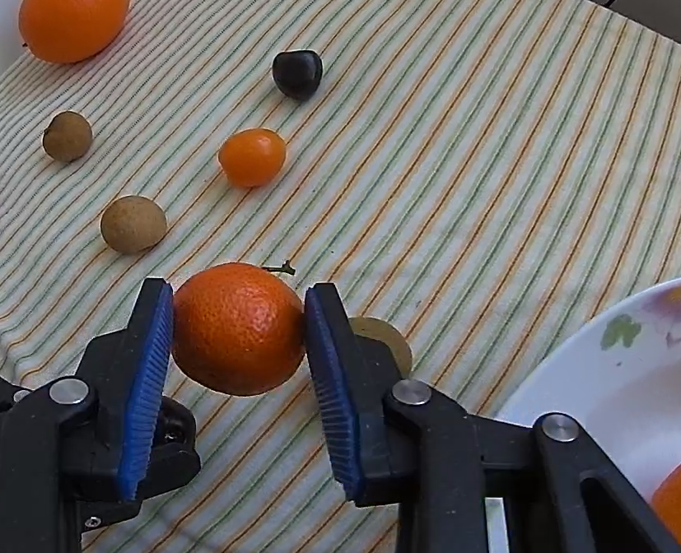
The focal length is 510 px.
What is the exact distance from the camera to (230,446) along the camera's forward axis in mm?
172

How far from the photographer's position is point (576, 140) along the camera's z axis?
0.196 m

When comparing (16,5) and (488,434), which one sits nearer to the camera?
(488,434)

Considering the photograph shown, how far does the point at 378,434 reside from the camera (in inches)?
3.16

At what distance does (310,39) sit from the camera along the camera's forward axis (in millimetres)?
241

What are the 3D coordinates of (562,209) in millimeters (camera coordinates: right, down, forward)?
(88, -22, 186)

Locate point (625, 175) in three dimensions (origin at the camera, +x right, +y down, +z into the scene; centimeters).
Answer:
(12.1, -3.4, 18.6)

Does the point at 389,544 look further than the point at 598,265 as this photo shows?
No

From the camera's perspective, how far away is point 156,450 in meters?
0.140

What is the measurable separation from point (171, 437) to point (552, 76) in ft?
0.699

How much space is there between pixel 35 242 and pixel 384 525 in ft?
0.668

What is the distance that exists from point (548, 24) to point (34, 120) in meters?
0.298

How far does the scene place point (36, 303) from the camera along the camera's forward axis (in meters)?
0.206

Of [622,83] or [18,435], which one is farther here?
[622,83]

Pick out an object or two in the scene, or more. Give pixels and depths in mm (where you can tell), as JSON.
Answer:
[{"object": "orange tangerine", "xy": [238, 326], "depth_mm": 117}, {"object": "bowl", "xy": [666, 373]}, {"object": "small kumquat", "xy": [252, 156], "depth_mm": 202}, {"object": "striped cloth", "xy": [517, 141], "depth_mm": 201}]

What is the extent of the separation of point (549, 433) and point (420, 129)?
159 mm

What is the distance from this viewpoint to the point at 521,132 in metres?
0.202

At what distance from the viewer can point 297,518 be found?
15.9 centimetres
